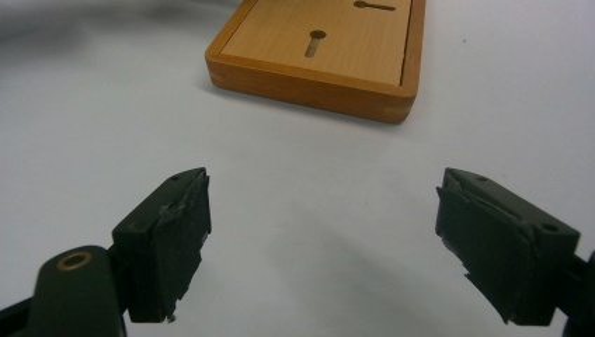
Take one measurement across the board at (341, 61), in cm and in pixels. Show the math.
Real span ≈ 12.2 cm
Edges: (206, 61), (420, 61)
Span in pixels = 420 − 206 = 214 px
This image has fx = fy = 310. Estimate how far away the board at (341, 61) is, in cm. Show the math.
Distance = focal length × real span / span in pixels = 310 × 12.2 / 214 = 17.7 cm
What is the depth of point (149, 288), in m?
0.07
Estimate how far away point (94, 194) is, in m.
0.15
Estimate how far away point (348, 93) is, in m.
0.17
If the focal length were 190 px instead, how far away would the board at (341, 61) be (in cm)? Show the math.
Distance = focal length × real span / span in pixels = 190 × 12.2 / 214 = 10.8 cm
